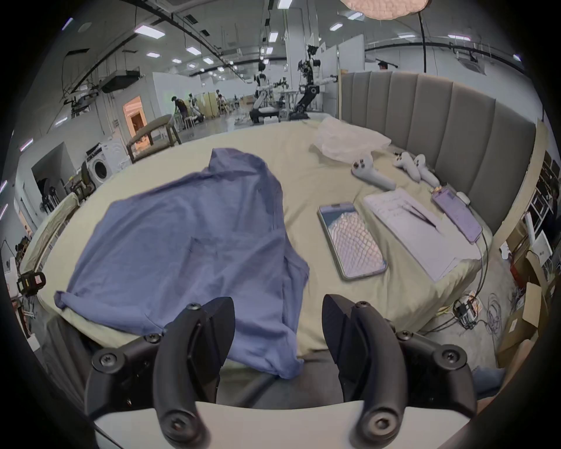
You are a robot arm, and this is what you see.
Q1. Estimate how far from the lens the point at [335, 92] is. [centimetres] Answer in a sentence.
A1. The point at [335, 92] sits about 265 centimeters away.

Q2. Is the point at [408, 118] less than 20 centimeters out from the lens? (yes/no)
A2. No

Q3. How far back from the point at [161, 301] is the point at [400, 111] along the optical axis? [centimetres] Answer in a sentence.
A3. That's about 27 centimeters.

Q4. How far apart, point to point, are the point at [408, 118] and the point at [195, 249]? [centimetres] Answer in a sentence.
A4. That's roughly 82 centimeters.

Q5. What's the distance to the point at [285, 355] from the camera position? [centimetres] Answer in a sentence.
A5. It's roughly 14 centimeters from the lens.

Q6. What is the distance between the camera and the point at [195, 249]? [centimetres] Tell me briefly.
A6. Somewhere near 26 centimeters.

